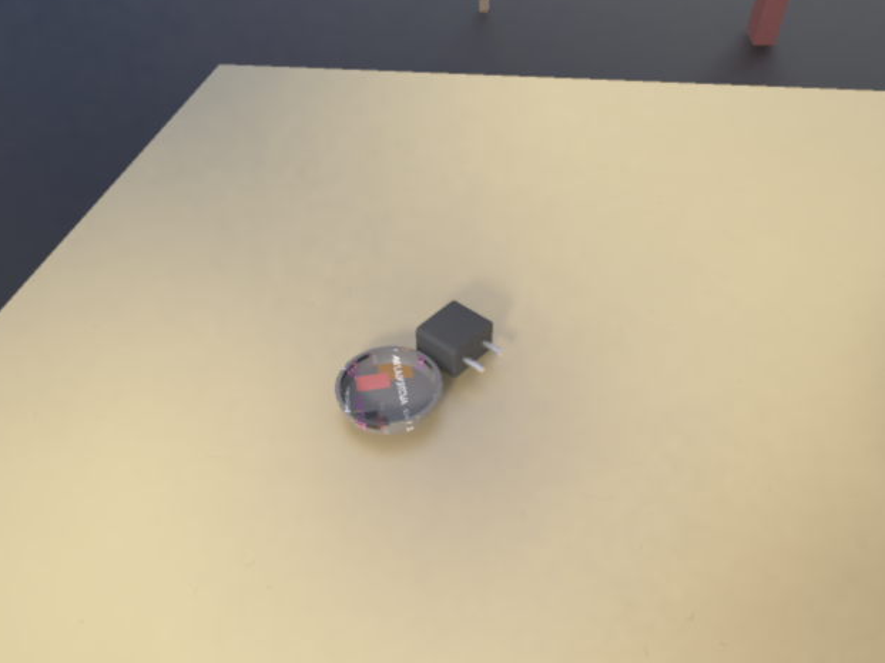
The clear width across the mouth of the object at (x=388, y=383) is 6 centimeters.
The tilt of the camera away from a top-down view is 46 deg.
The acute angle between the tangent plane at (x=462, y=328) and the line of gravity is 90 deg.
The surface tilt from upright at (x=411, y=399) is 90 deg.
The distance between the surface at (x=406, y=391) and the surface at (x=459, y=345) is 4 centimeters.
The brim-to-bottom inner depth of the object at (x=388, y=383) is 1 centimeter.
